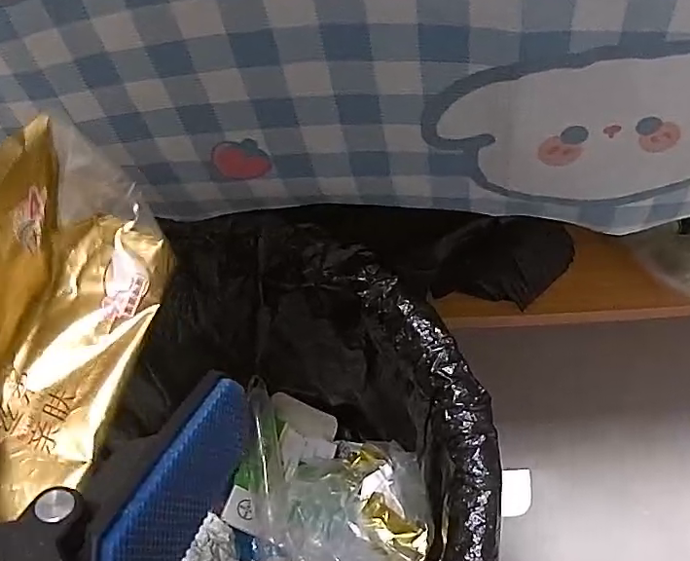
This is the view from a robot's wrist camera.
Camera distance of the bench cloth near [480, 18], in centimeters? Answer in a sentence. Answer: The bench cloth near [480, 18] has a depth from the camera of 15.4 centimeters.
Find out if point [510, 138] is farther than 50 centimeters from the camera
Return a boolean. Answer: False
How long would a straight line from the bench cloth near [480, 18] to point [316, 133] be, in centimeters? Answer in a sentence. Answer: The direct distance between the bench cloth near [480, 18] and point [316, 133] works out to 7.8 centimeters.
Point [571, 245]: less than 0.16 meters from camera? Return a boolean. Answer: False
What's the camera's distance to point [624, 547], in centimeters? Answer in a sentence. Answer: Measured from the camera, point [624, 547] is 41.7 centimeters away.
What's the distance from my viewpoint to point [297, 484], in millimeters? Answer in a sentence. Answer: The distance between the lens and point [297, 484] is 395 millimeters.
